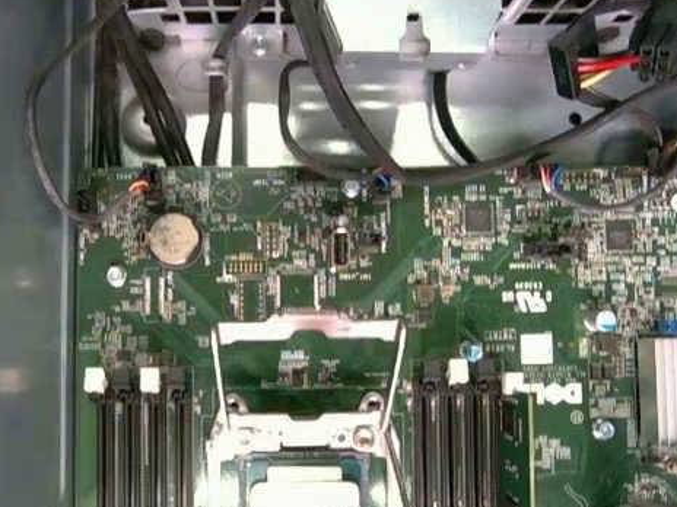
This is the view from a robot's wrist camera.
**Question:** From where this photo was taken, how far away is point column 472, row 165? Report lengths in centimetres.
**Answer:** roughly 23.6 centimetres

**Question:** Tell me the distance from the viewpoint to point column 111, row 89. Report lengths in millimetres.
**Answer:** roughly 246 millimetres

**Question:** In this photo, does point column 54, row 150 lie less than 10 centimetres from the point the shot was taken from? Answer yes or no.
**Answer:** no

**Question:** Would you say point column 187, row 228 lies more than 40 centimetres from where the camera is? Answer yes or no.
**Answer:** no

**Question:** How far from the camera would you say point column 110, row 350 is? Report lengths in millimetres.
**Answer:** roughly 221 millimetres

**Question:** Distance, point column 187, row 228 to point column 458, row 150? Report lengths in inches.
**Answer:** roughly 4.6 inches

